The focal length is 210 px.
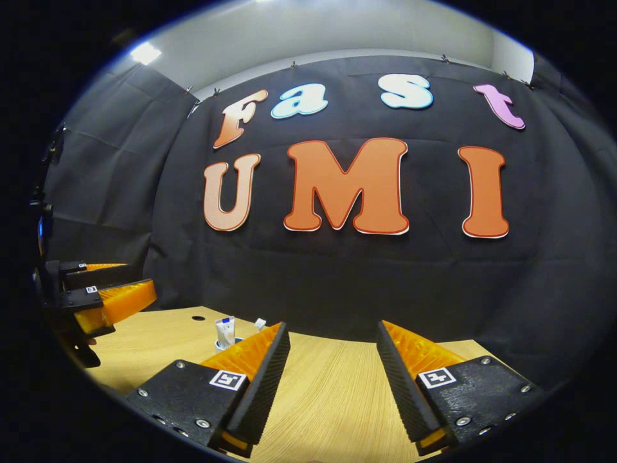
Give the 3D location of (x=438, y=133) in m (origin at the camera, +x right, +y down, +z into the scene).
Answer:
(0.372, -0.335, 0.455)

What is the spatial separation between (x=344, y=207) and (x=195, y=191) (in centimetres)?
67.9

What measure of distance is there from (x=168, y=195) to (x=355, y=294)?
1.003m

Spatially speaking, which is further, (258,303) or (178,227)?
(178,227)

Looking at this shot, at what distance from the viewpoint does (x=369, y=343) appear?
1.784ft

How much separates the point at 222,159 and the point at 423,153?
75.3 centimetres

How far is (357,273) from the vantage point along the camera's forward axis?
0.546 m

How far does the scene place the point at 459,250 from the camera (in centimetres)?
43.4

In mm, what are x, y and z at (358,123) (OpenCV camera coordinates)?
(147, -388, 555)

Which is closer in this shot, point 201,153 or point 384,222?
point 384,222

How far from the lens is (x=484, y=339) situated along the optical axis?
372 mm

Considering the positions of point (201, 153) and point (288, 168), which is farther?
point (201, 153)

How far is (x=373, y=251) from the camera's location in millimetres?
529

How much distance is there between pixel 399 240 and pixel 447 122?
453 millimetres

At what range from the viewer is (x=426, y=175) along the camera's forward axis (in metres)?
0.474

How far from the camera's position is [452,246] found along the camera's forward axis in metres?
0.442

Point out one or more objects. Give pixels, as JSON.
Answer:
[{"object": "toothpaste tube", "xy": [225, 332]}]

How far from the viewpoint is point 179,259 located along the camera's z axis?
2.724 ft
